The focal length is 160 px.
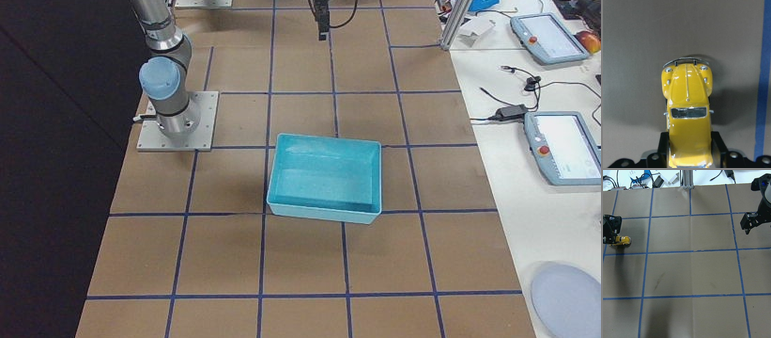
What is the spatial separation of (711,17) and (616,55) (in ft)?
0.337

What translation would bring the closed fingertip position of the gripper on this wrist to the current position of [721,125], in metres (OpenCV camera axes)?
(0.035, -0.013, 0.020)

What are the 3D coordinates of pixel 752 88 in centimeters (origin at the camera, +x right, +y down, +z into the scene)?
(6.9, 0.5, 17.5)

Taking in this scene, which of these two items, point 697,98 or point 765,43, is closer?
point 697,98

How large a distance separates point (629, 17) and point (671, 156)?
13.7 centimetres

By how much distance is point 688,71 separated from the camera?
144 mm

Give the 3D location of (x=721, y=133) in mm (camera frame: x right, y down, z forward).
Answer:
(38, 55, 182)

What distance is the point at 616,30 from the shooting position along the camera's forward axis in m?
0.160

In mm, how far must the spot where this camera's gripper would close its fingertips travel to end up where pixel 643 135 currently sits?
55

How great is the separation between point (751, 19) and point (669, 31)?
81 millimetres

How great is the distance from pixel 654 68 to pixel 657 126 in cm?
6.4

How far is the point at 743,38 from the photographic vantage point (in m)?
0.166

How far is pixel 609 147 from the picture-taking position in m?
0.181

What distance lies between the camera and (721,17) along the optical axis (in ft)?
0.530

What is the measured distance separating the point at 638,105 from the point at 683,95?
6.2 centimetres

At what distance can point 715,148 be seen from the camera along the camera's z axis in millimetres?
136

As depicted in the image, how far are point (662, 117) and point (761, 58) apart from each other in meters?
0.120

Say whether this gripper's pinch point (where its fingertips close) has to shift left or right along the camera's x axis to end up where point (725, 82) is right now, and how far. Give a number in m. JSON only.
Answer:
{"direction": "right", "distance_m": 0.038}

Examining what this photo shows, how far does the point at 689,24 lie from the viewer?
16.2 cm

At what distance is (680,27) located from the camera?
6.37 inches

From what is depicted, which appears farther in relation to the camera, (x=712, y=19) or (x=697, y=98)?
(x=712, y=19)

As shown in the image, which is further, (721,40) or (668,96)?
(721,40)

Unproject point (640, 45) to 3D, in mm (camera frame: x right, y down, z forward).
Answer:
(-47, -40, 163)

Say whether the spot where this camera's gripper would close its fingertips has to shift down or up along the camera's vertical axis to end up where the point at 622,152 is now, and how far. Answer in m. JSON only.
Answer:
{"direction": "down", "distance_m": 0.021}

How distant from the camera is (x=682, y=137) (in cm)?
13.7
